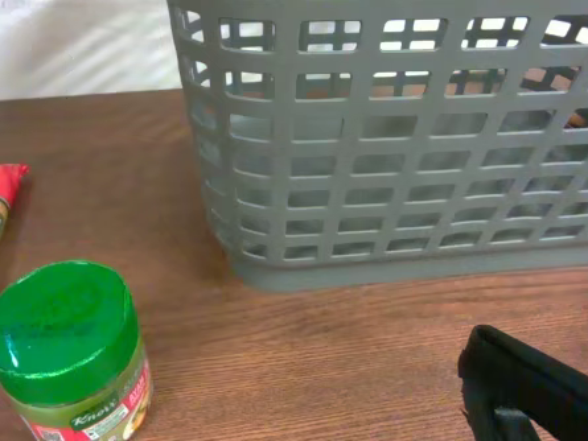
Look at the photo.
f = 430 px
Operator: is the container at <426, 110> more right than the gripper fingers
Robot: Yep
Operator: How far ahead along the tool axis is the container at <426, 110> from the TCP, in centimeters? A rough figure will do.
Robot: 13 centimeters
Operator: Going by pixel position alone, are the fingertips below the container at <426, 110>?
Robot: Yep
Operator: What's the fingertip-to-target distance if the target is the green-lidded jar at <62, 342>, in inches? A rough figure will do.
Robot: 5 inches
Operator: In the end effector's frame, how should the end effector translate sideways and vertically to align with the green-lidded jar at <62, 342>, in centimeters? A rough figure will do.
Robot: Left by 8 centimeters, down by 6 centimeters
